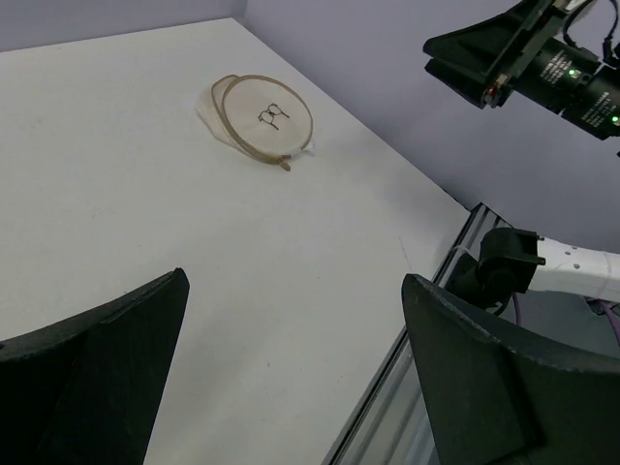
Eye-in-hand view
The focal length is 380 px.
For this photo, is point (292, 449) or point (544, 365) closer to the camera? point (544, 365)
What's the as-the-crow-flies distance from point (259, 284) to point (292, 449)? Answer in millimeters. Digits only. 195
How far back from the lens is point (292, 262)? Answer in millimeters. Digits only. 534
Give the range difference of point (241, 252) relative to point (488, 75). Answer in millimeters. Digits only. 137
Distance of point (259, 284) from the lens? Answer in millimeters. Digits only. 492
